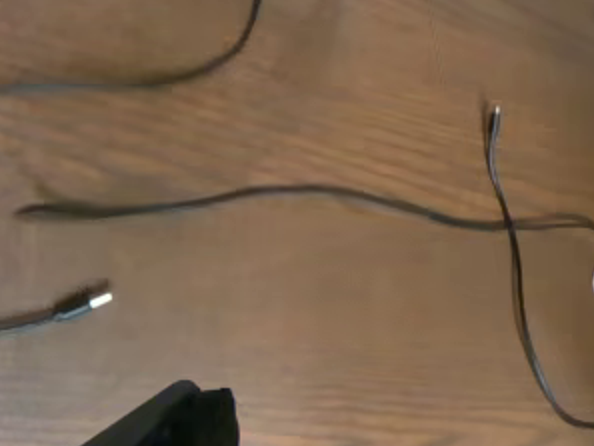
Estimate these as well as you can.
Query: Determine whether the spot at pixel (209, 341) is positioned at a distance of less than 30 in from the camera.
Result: yes
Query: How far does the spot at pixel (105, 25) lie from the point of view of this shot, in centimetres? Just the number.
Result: 49
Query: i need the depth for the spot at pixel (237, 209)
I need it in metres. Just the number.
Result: 0.51
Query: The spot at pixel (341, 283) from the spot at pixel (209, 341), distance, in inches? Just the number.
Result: 4
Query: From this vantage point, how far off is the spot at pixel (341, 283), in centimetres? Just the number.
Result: 53
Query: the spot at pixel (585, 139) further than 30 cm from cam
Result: yes
